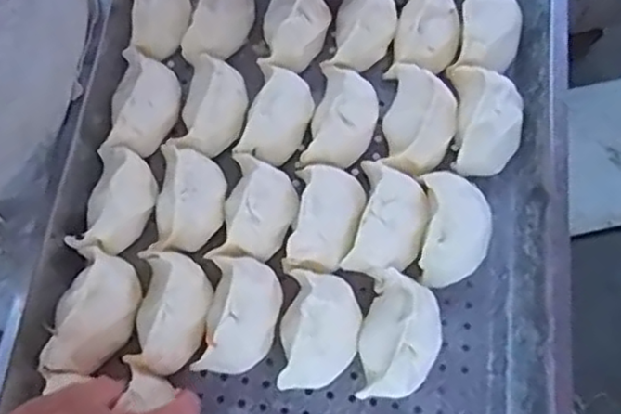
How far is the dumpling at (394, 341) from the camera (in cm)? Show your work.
Opposite edges: (397, 271), (361, 399)
Physical span ≈ 9.6 cm
Span in the image = √((397 - 361)² + (399 - 271)²) = 133 px
Focal length ≈ 670 px
Depth = focal length × physical span / span in the image = 670 × 9.6 / 133 = 48.4 cm
